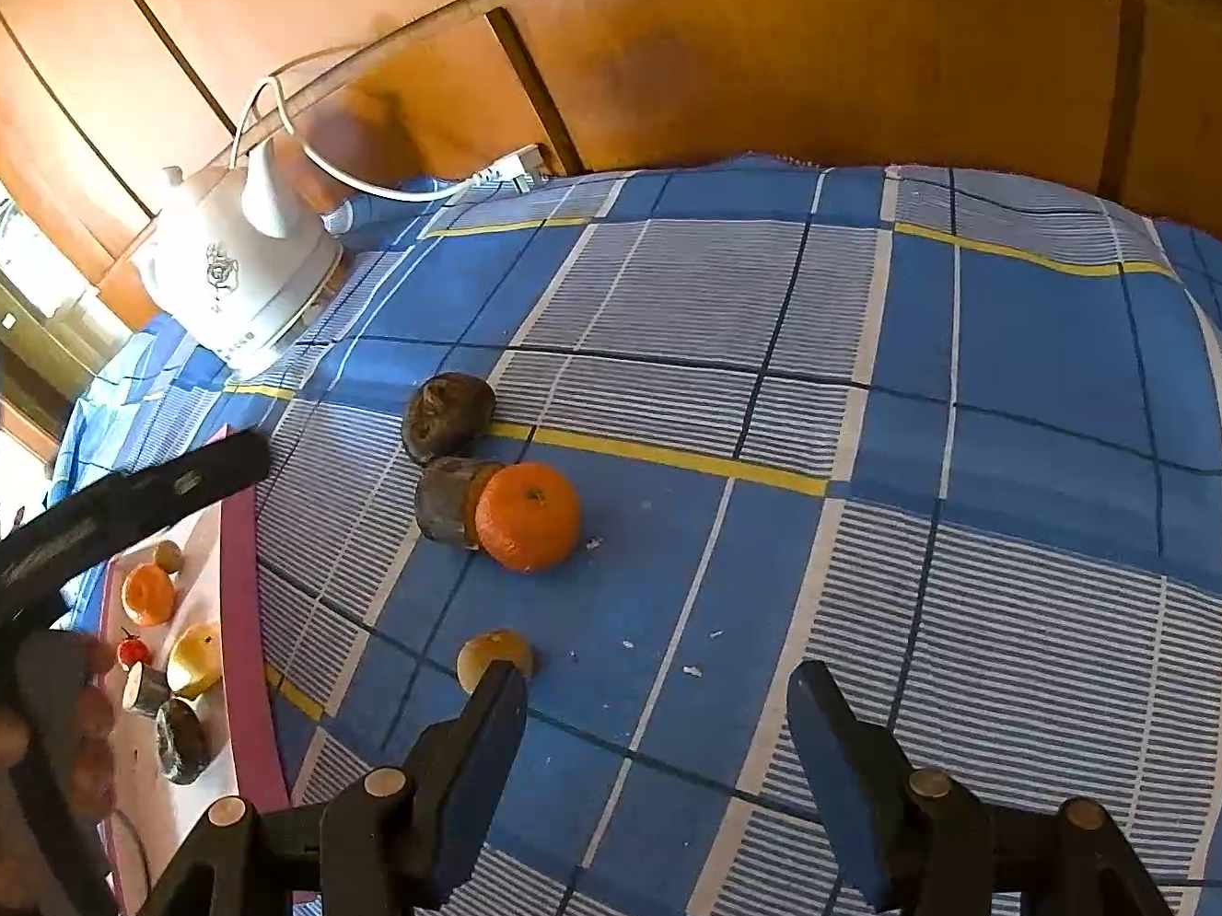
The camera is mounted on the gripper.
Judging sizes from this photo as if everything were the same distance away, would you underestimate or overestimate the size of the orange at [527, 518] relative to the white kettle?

overestimate

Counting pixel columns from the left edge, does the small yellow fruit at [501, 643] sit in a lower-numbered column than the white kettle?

no

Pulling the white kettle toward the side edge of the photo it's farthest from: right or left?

right

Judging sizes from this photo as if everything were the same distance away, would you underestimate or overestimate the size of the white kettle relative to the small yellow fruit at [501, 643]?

underestimate

